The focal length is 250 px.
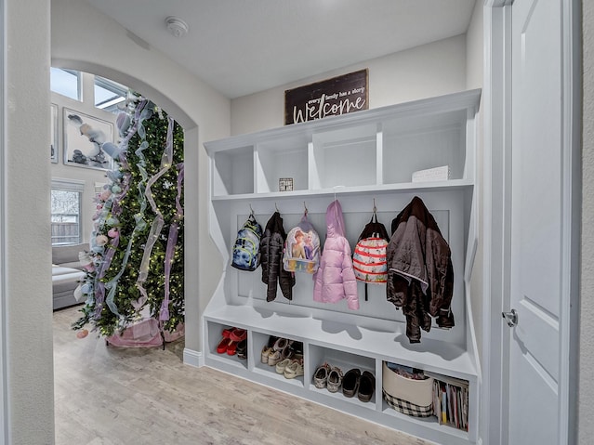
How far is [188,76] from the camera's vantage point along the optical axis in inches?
83.1

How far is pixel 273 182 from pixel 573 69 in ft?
6.45

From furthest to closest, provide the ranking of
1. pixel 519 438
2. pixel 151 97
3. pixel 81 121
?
pixel 81 121 → pixel 151 97 → pixel 519 438

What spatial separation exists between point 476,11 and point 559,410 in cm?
185

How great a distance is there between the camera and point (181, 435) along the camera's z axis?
4.92ft

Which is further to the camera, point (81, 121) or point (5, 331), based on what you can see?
point (81, 121)

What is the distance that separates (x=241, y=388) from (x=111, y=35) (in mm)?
2566

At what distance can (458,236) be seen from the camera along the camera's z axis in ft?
5.55

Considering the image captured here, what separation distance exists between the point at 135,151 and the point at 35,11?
1.62m

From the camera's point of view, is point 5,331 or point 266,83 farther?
point 266,83

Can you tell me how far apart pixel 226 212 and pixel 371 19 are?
186cm

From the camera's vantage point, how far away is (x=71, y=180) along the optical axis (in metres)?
5.20

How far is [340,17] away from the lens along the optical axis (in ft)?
5.09

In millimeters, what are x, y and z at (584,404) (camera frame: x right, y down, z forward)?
(539, 342, 475)

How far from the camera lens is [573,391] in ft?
1.63

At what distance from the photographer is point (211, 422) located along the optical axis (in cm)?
160

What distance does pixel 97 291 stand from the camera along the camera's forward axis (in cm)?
214

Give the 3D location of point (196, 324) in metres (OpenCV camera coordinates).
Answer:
(-0.88, 0.90, 2.24)

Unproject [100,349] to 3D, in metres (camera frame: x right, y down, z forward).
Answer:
(-1.91, 1.24, 2.47)

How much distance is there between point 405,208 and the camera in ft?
5.51

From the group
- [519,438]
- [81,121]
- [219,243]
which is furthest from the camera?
[81,121]

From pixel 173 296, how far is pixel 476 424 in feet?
7.87
